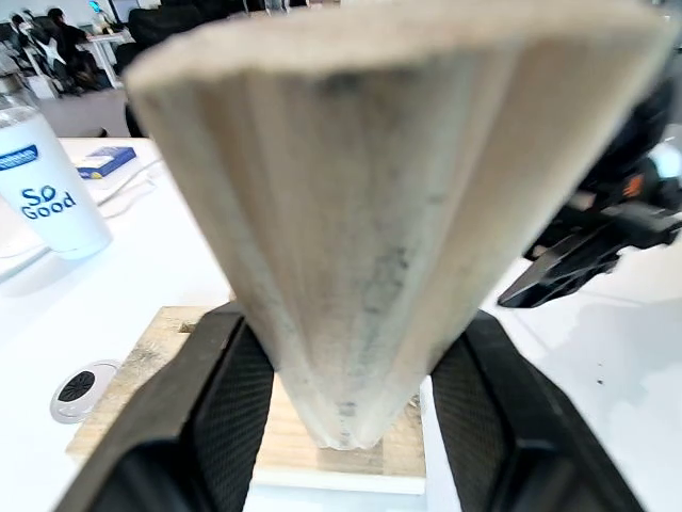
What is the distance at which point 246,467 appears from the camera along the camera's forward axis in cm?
7.1

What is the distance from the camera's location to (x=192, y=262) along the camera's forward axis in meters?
0.394

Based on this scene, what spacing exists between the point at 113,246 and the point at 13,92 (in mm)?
190

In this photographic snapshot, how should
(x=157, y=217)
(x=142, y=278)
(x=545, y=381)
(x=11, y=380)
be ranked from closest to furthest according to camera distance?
(x=545, y=381)
(x=11, y=380)
(x=142, y=278)
(x=157, y=217)

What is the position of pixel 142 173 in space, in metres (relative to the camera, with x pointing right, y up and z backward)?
(-0.394, 0.203, -0.619)

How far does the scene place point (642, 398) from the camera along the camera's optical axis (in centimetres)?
23.5

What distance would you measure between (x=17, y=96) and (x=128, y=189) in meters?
0.240

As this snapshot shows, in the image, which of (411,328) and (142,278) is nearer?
(411,328)

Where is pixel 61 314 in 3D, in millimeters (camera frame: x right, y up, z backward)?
(-308, -37, -346)

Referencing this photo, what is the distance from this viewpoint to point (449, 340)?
0.069m

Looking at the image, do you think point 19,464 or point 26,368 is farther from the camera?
point 26,368

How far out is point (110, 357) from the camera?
0.297 metres

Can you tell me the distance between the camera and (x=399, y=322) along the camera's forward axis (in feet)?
0.201

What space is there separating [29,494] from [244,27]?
0.322 m

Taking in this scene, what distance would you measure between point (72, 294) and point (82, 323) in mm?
60

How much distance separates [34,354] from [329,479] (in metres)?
0.321

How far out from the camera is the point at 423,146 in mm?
38

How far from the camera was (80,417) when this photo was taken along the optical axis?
0.252m

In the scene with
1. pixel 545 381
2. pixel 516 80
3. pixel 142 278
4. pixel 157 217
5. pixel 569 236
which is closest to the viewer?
pixel 516 80

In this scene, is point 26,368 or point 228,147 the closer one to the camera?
point 228,147

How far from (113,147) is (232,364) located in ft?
2.748

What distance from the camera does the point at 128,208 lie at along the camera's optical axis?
20.35 inches

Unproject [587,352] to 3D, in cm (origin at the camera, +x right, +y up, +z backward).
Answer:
(19.8, -6.0, -26.7)
